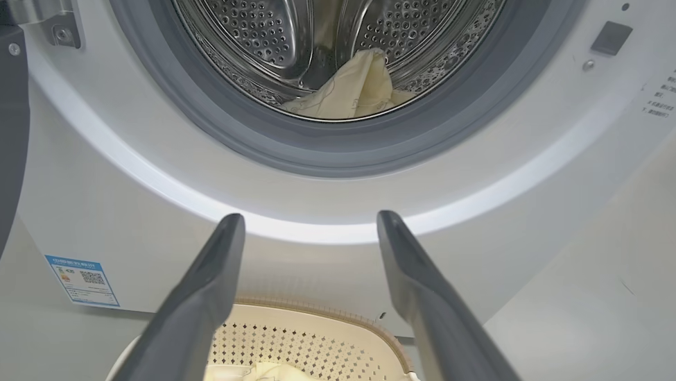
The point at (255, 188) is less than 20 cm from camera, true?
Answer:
No
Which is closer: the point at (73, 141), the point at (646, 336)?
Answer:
The point at (73, 141)
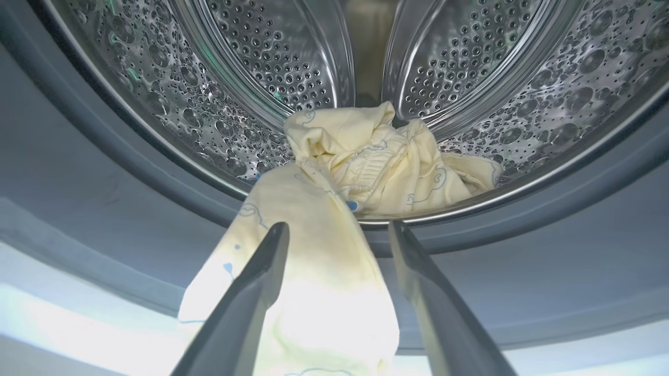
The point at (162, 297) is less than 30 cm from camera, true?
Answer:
Yes
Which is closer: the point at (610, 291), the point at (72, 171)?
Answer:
The point at (610, 291)
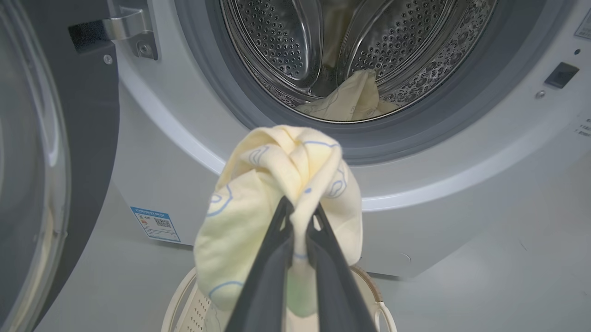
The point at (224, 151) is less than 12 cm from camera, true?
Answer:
No
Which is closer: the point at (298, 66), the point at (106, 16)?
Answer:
The point at (106, 16)
